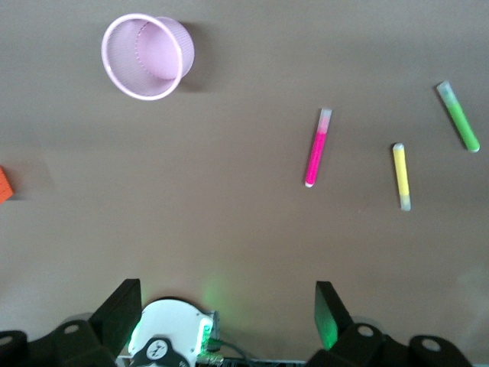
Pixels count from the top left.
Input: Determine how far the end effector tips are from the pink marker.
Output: roughly 0.352 metres
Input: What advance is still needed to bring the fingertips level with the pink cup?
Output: roughly 0.265 metres
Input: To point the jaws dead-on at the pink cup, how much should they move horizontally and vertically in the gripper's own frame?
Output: left 0.126 metres / up 0.225 metres
